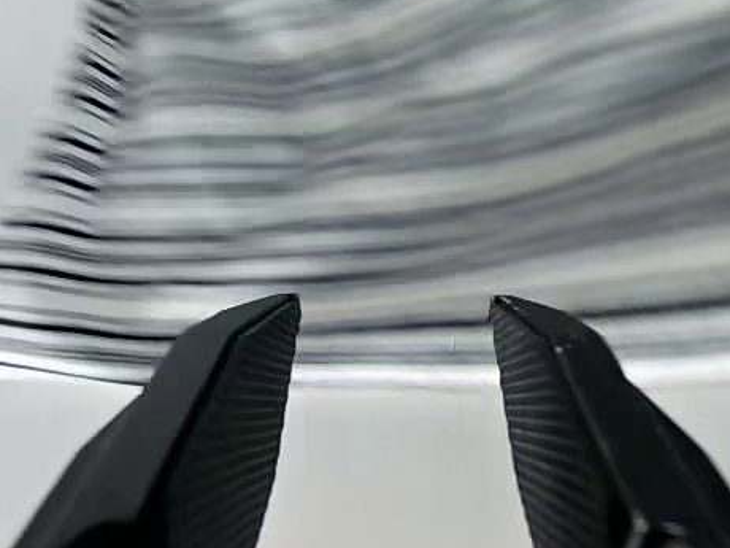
- the point at 648,212 vs the point at 486,173 farther: the point at 486,173
- the point at 265,205/the point at 599,131 closer to camera: the point at 599,131
- further back: the point at 497,50 or the point at 151,213: the point at 151,213
- straight-line distance the point at 648,212 to the point at 265,205: 13.3 centimetres
- direct distance the point at 486,173–the point at 151,213: 14.1 centimetres
